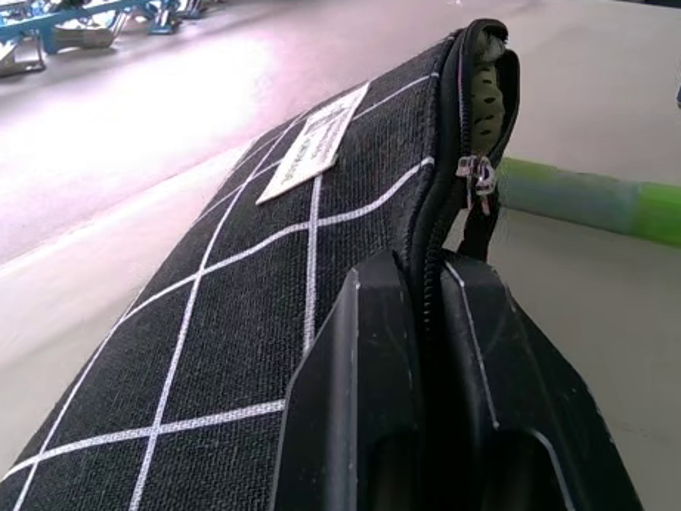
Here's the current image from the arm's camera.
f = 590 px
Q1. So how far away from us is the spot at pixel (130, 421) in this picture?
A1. Estimated at 11.6 cm.

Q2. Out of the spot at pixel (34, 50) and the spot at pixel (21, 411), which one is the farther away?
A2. The spot at pixel (34, 50) is more distant.

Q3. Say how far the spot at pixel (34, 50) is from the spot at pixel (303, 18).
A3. The distance is about 21.5 cm.

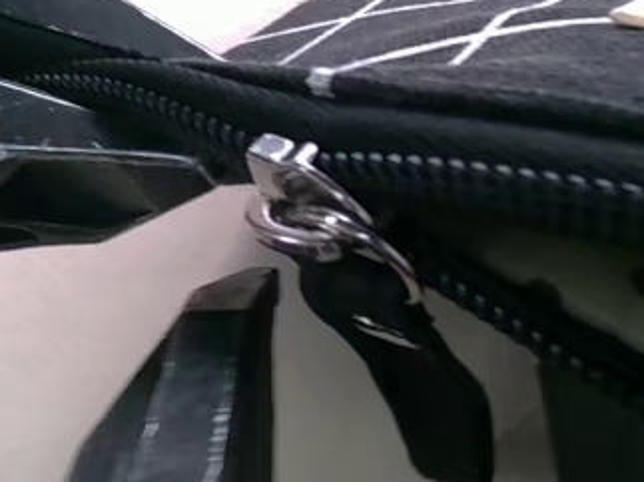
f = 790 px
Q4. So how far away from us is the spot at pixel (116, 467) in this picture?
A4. Estimated at 6.3 cm.

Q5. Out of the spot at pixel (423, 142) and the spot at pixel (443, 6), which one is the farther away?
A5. The spot at pixel (443, 6) is more distant.

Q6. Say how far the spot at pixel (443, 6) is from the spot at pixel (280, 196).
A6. The distance is about 2.9 cm.

